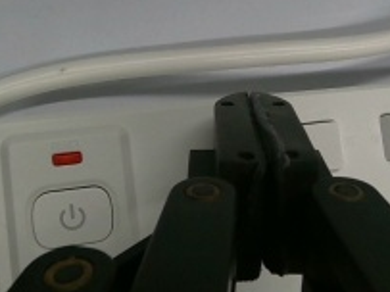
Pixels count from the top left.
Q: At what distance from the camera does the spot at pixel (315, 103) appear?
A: about 11.5 cm
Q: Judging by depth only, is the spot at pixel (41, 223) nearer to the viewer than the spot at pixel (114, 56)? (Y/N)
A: Y
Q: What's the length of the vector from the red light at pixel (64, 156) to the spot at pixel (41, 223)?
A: about 1.6 cm
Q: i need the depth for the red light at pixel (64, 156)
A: about 10.1 cm
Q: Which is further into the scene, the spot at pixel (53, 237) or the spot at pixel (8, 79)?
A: the spot at pixel (8, 79)
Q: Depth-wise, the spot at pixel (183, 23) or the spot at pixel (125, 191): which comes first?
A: the spot at pixel (125, 191)
